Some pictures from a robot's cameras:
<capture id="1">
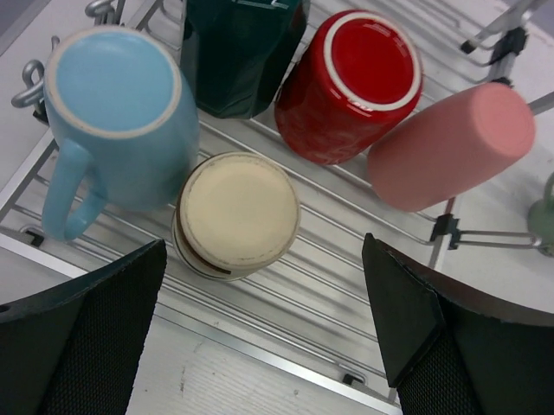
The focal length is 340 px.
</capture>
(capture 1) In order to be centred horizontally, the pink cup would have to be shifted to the left.
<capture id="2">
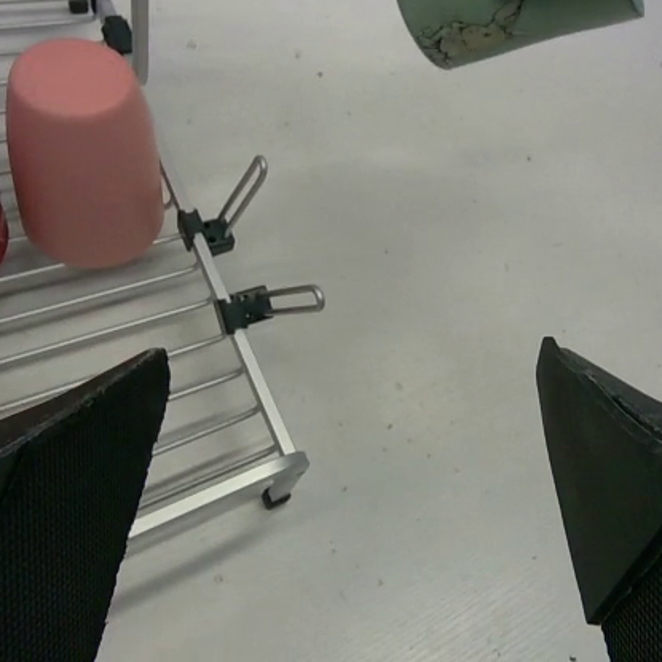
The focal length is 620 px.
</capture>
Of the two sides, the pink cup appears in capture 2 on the left.
